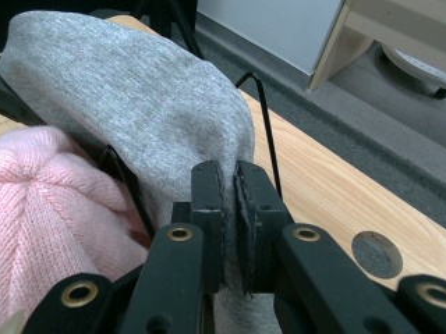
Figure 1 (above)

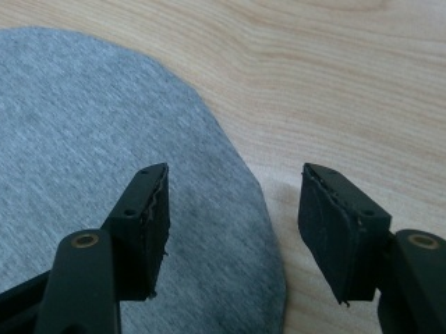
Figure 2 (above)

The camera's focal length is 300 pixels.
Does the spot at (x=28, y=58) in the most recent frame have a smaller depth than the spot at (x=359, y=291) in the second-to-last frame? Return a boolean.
false
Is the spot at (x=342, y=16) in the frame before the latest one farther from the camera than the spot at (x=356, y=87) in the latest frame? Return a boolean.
true
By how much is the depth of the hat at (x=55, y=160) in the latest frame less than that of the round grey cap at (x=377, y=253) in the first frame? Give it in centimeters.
19.1
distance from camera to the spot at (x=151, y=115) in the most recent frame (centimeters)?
12.6
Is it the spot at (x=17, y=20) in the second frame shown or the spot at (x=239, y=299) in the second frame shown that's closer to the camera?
spot at (x=239, y=299) in the second frame shown
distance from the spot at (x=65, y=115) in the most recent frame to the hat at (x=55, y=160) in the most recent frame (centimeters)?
2.0
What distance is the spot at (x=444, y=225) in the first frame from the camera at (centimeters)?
108.2
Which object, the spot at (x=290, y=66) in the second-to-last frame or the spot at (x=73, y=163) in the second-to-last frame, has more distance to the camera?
spot at (x=290, y=66) in the second-to-last frame
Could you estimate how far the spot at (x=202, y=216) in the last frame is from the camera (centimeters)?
11.7
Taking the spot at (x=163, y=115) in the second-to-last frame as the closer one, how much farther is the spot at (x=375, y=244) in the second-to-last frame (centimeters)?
20.6
